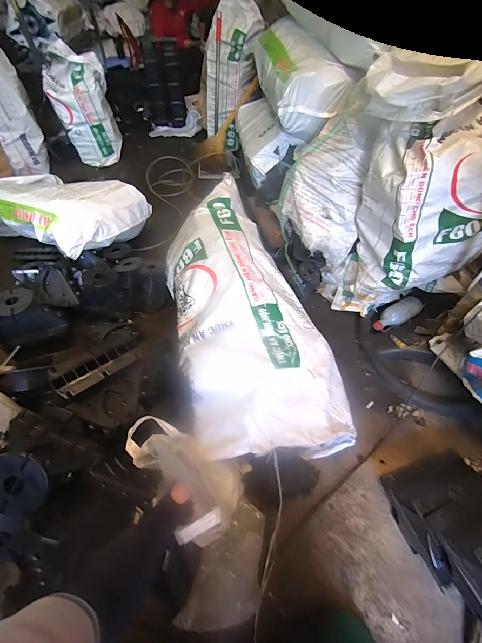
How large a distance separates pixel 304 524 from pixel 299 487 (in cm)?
9.1

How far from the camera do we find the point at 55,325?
1.05 meters

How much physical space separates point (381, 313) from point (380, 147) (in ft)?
1.88

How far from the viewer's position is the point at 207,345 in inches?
32.63

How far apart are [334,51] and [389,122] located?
24.64 inches

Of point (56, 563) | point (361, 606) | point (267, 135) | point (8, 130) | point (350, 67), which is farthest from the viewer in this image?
point (8, 130)

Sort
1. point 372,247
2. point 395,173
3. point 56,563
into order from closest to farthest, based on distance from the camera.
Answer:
point 56,563
point 395,173
point 372,247

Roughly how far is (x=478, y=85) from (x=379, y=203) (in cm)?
33.9

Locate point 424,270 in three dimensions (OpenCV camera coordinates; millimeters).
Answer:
(598, -166, 986)

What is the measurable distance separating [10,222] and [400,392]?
1.71 m

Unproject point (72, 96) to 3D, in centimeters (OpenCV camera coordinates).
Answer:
(-107.1, -142.8, 191.8)

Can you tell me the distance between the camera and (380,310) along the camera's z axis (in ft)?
3.87

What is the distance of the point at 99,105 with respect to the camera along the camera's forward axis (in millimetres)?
2022

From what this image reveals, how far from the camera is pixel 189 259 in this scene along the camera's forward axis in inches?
40.22

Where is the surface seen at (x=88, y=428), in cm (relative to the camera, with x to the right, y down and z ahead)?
(-36.6, 25.7, 72.8)

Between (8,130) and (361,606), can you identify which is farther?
(8,130)

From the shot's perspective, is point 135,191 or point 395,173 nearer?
point 395,173

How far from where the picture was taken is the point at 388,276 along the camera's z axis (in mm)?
1033

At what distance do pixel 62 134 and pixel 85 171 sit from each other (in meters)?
0.36

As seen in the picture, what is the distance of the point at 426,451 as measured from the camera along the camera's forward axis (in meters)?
0.88

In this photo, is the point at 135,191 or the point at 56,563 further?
the point at 135,191

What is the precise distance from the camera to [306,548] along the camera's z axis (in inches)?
30.93

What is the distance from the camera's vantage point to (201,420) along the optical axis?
2.559 feet
